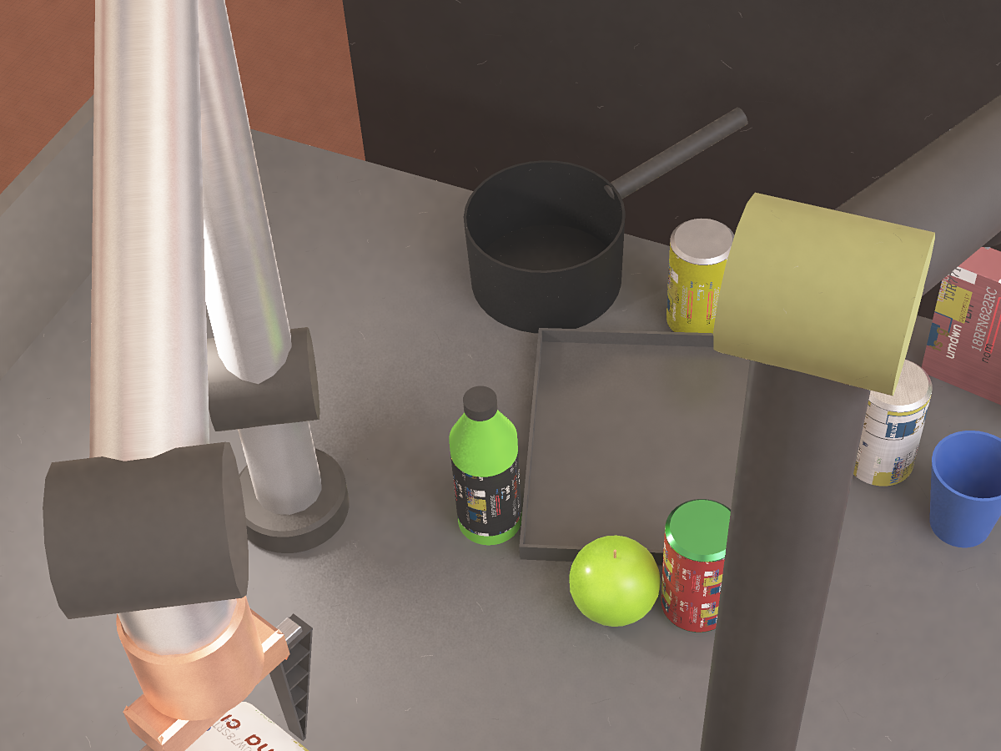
**Question:** Length of the straight line joining pixel x=863, y=258 and the bottle seen at x=485, y=470? Answer in metres.
**Answer:** 0.80 meters

**Question:** Between the pot seen at x=560, y=234 and the can seen at x=893, y=429, which is nearer the lens?
**Answer:** The can

**Question:** How far off is pixel x=929, y=389 from whoever took this picture? Answer in metres.
**Answer:** 1.48 meters

**Question:** The bottle seen at x=485, y=470 — depth? Answer in metres.
**Answer:** 1.44 meters

**Question:** Could you estimate how far the cup seen at x=969, y=476 is from the camera? Answer in metres.
**Answer:** 1.51 meters

**Question:** depth of pixel x=237, y=12
Answer in metres.
**Answer:** 3.38 meters

**Question:** how far is it pixel x=88, y=7 to the can seen at x=893, y=429
Answer in metres.
**Answer:** 2.45 meters

